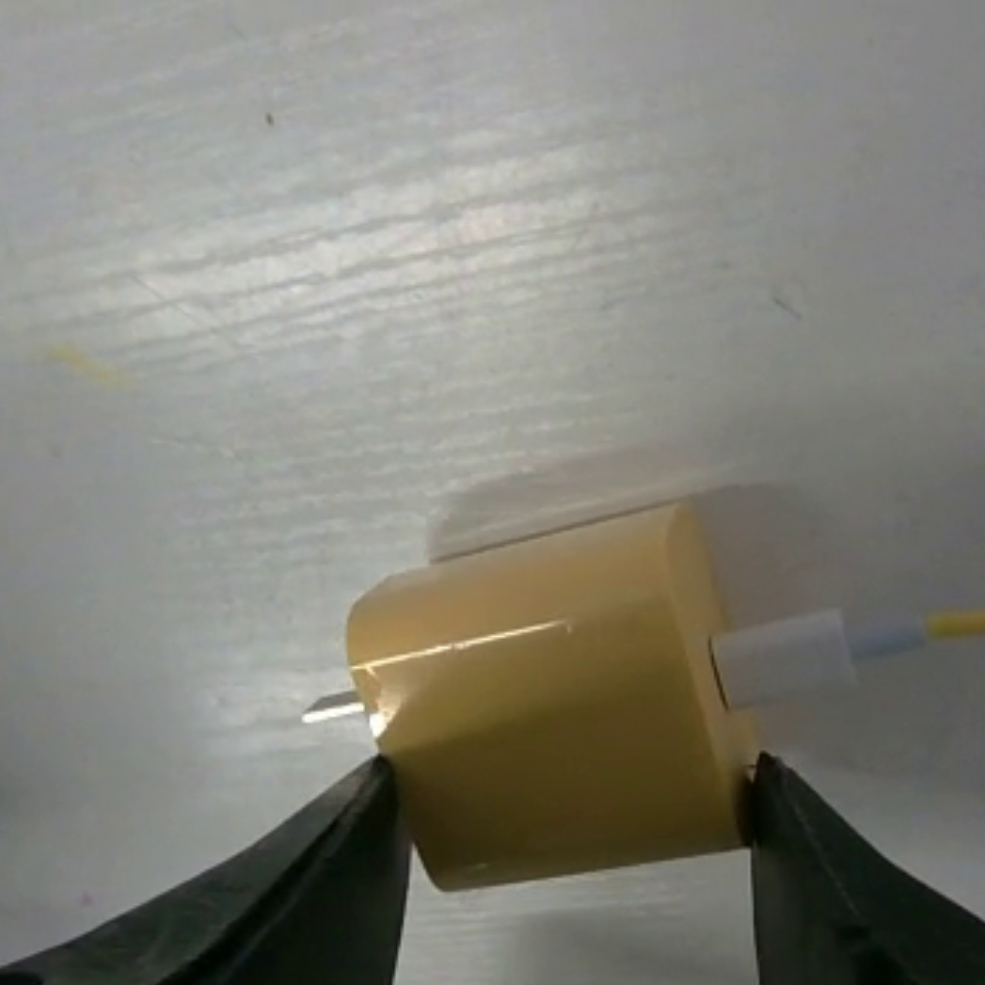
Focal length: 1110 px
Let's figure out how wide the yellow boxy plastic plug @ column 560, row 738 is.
0.042 m

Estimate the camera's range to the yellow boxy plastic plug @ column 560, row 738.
0.134 m

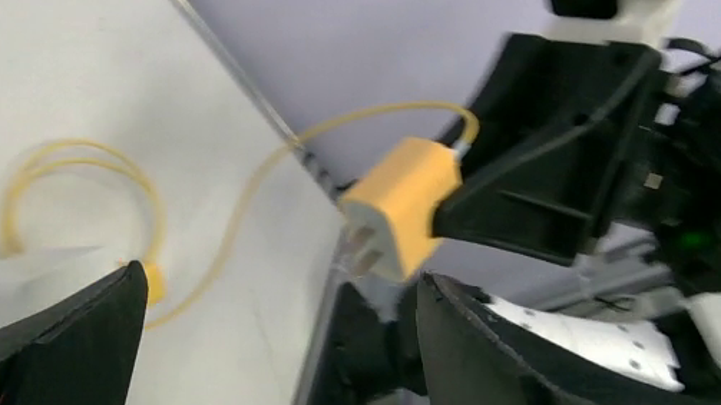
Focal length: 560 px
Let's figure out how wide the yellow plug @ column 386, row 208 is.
0.035 m

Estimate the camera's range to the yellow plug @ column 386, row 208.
0.206 m

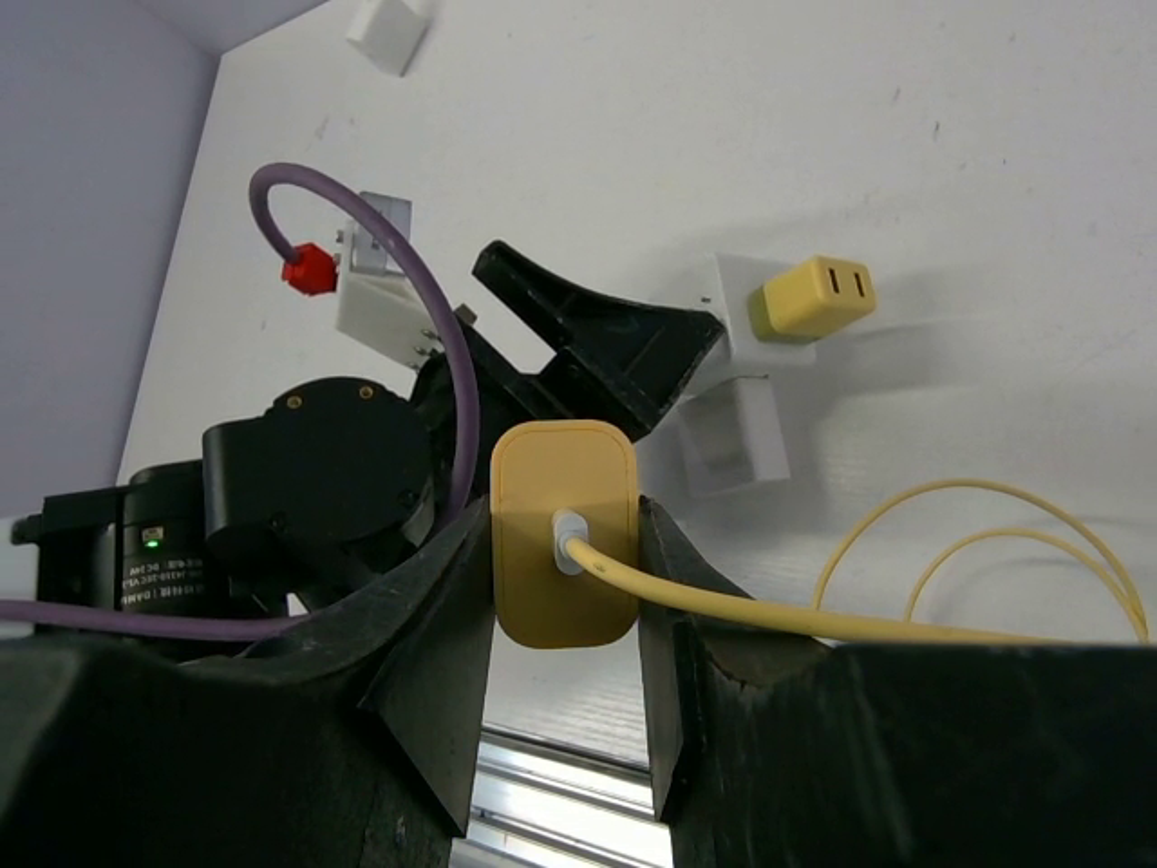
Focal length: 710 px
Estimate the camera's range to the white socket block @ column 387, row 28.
0.657 m

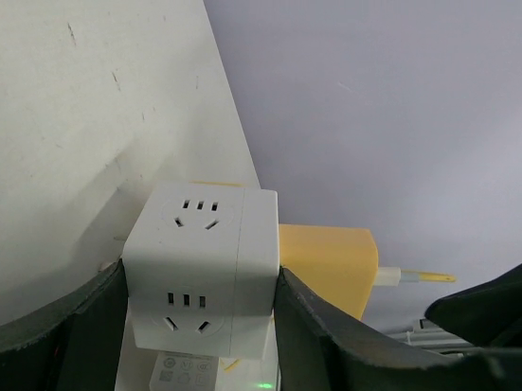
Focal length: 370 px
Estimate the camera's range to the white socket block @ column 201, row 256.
0.132 m

